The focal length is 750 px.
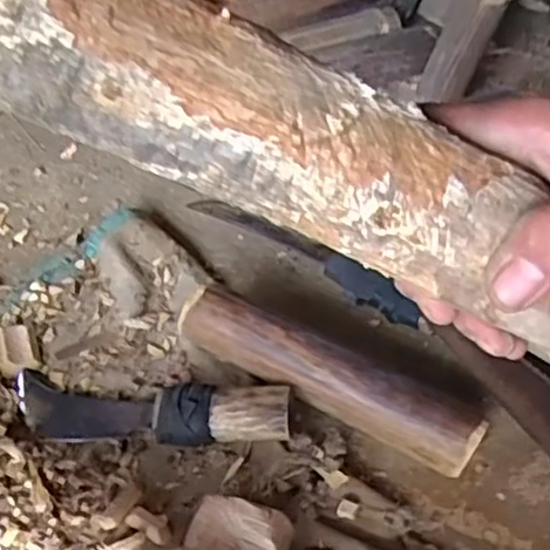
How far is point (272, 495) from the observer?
57.9 centimetres

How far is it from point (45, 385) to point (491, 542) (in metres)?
0.39

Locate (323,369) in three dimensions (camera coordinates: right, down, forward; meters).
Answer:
(0.039, 0.077, 0.605)

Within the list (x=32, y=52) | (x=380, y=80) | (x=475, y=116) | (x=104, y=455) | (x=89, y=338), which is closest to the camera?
(x=32, y=52)

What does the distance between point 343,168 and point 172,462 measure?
0.41m

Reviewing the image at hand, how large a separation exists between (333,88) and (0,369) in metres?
0.49

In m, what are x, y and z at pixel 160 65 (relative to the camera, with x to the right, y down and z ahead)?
(-0.035, -0.063, 0.235)

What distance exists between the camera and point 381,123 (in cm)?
26.3

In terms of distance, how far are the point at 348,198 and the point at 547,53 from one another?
0.84 metres

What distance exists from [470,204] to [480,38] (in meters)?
0.65

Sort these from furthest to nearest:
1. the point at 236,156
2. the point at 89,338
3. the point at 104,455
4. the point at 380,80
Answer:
1. the point at 380,80
2. the point at 89,338
3. the point at 104,455
4. the point at 236,156

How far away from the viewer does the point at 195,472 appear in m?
0.60

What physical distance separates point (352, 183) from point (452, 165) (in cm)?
4.0

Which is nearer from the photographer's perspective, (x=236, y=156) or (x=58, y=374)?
(x=236, y=156)

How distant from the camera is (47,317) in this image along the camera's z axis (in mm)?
694

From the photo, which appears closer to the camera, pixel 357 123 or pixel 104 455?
pixel 357 123

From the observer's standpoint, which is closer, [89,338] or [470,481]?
[470,481]

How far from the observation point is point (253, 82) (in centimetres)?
24.6

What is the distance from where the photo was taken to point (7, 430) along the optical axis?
611 millimetres

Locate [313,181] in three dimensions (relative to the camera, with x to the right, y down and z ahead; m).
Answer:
(0.013, -0.031, 0.258)

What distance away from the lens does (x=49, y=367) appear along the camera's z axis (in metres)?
0.66

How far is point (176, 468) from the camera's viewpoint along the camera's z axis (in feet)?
1.96

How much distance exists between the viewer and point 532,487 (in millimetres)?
603
